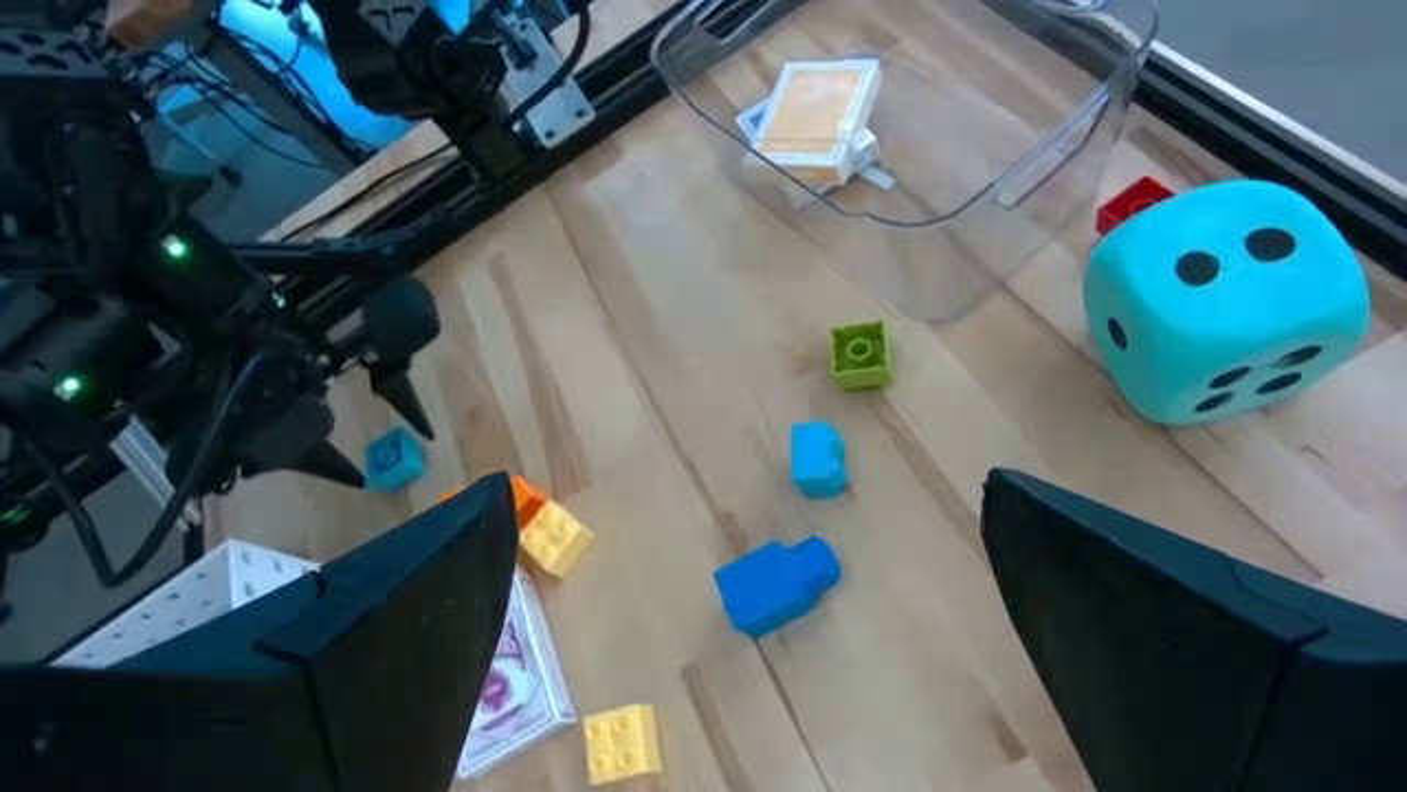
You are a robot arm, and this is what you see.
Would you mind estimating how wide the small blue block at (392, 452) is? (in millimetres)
41
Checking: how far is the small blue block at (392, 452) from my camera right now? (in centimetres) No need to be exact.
50
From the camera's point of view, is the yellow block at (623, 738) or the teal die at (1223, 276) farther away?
yellow block
